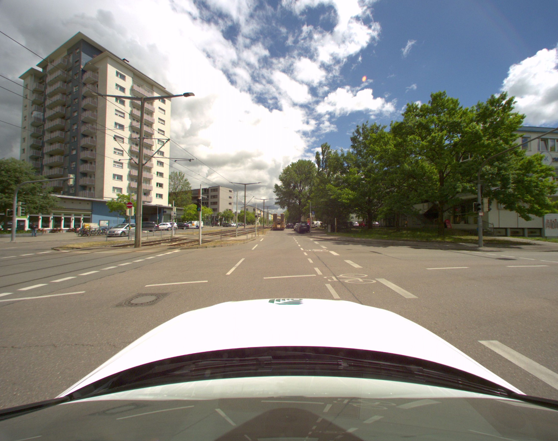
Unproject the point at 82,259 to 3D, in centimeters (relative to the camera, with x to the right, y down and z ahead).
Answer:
(-870, 173, 905)

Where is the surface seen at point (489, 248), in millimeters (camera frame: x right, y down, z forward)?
(12334, 1744, 12499)

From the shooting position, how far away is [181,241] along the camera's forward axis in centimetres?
2010

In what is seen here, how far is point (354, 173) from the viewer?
26458 millimetres

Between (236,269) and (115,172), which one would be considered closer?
(236,269)

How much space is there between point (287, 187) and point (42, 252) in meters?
54.7

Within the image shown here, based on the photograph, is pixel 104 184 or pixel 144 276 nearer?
pixel 144 276

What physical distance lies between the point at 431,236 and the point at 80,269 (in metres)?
23.2

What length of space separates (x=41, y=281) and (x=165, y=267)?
9.86ft

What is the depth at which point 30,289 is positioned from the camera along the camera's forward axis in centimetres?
502

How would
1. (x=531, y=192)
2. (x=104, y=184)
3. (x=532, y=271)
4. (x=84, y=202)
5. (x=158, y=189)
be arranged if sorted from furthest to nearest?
(x=158, y=189) → (x=104, y=184) → (x=84, y=202) → (x=531, y=192) → (x=532, y=271)

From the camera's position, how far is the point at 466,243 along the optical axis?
14674 mm

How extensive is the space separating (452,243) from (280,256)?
13.5 m

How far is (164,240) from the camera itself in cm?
2017

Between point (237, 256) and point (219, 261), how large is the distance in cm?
121

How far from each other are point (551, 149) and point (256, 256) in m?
31.4

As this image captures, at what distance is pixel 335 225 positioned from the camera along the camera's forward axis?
2872cm

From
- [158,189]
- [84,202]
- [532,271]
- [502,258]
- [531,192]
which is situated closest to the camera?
[532,271]

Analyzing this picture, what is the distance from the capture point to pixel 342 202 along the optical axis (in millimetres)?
25939

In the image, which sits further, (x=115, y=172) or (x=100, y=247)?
(x=115, y=172)

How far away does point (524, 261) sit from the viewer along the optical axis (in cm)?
814

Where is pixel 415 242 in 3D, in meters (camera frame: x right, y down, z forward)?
(9.78, 1.69, 15.41)

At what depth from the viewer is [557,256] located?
30.5 feet
